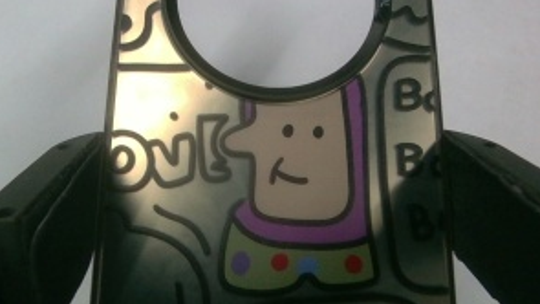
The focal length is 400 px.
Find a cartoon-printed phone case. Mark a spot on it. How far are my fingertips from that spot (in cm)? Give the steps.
Where the fingertips would meet: at (264, 154), depth ~ 11.4 cm
Cartoon-printed phone case: at (275, 242), depth ~ 7.8 cm
Ahead = object depth - fingertip depth = 7.8 - 11.4 = -3.6 cm
Right of the fingertips ~ -0.1 cm
Down from the fingertips ~ 1.5 cm
Distance = sqrt(ahead**2 + right**2 + down**2) = sqrt((-3.6)**2 + (-0.1)**2 + 1.5**2) = 3.9 cm
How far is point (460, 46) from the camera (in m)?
0.179
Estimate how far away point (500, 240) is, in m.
0.068
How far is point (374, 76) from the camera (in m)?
0.085
